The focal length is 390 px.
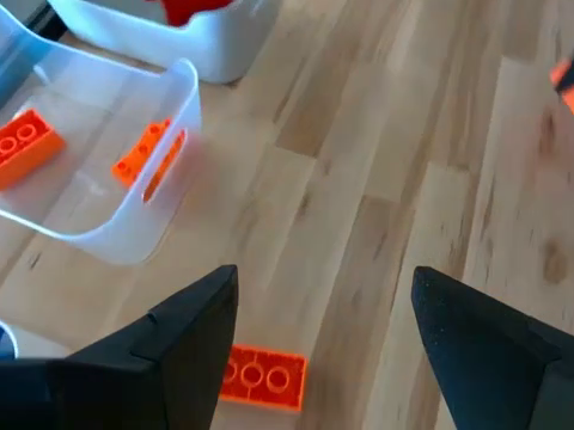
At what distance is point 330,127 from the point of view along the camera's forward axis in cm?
33.5

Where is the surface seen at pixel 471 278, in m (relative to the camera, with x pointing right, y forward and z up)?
(0.136, 0.280, -0.047)

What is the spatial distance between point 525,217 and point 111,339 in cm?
32.1

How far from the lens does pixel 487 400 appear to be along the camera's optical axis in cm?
7.3

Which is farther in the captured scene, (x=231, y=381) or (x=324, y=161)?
(x=324, y=161)

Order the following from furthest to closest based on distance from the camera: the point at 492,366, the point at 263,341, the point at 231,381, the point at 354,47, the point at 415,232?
the point at 354,47 > the point at 415,232 > the point at 263,341 > the point at 231,381 > the point at 492,366

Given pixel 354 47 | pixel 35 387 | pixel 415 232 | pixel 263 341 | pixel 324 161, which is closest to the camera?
pixel 35 387

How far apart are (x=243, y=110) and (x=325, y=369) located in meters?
0.22

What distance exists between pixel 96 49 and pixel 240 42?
0.485 ft

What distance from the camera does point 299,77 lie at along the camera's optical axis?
359 millimetres

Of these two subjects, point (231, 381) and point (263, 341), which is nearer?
point (231, 381)

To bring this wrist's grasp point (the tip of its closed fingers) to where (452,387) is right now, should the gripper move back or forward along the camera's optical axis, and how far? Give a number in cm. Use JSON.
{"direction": "back", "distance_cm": 2.4}

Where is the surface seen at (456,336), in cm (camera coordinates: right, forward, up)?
(3.7, 8.3, -2.7)

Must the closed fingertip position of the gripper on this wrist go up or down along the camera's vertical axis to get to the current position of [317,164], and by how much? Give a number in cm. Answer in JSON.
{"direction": "up", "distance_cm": 6.2}

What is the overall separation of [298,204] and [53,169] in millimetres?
200

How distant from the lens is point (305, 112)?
1.122 ft

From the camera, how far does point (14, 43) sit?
32.3 cm

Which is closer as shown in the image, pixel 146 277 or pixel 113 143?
pixel 146 277

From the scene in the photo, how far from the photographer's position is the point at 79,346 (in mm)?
261

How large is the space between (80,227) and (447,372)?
286 millimetres

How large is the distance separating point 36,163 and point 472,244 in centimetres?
34.5

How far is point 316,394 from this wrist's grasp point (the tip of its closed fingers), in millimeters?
170

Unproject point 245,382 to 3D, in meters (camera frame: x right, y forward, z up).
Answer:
(-0.025, 0.233, -0.102)

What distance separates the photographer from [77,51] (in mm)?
356

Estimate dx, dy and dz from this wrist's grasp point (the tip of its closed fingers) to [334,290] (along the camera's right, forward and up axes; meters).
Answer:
(0.021, 0.168, -0.034)

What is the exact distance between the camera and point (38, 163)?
0.31 metres

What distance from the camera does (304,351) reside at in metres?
0.26
